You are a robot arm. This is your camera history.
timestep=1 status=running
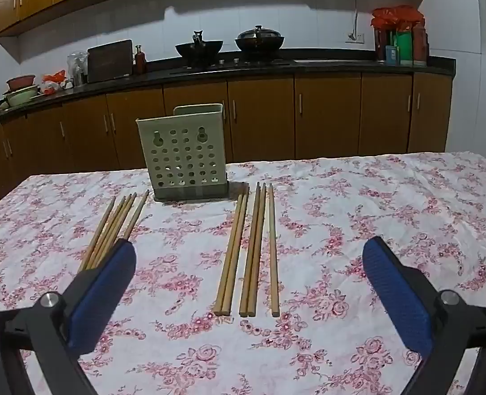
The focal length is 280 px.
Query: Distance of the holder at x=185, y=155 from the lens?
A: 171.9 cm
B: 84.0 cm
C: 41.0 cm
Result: C
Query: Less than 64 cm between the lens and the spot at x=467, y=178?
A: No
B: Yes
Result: B
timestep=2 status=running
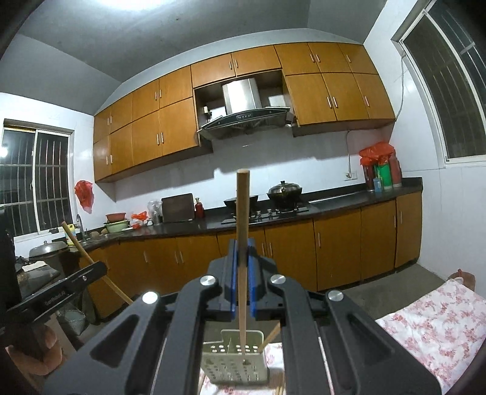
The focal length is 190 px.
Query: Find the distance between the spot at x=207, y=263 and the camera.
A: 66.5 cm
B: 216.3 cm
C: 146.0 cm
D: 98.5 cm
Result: C
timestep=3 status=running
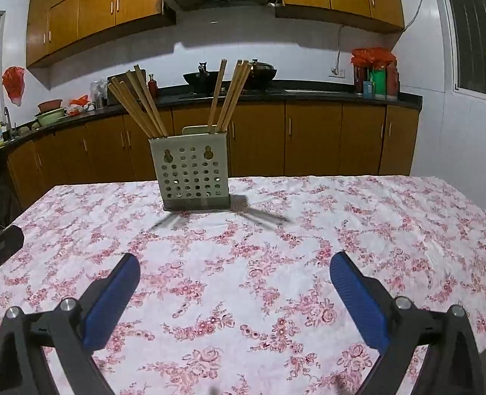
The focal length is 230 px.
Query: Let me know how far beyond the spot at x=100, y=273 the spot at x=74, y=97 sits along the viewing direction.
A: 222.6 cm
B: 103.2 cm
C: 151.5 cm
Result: C
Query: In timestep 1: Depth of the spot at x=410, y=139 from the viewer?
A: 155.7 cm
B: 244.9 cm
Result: A
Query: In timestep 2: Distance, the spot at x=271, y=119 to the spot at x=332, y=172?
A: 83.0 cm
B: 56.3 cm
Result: A
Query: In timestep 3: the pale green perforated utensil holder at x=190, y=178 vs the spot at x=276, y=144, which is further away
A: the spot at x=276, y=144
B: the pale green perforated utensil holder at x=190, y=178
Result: A
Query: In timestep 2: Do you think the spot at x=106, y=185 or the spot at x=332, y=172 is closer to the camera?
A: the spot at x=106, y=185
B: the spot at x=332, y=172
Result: B
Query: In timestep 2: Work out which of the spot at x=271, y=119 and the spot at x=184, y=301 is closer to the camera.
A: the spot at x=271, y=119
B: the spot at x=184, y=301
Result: B
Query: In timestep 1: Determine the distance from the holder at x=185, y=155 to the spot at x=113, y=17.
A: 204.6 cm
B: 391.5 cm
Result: A
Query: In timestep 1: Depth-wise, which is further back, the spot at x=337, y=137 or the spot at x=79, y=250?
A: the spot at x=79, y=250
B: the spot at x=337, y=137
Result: B
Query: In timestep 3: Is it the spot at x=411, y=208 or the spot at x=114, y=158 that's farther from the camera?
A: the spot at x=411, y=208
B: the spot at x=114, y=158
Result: B
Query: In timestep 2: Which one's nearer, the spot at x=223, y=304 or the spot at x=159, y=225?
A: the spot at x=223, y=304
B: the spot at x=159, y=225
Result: A
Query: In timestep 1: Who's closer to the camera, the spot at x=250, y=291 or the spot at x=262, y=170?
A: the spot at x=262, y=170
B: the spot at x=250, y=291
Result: B
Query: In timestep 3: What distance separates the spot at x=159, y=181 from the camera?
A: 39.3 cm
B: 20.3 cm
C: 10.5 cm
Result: A
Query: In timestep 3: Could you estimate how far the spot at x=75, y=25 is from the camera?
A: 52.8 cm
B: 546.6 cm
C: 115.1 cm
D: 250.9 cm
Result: C
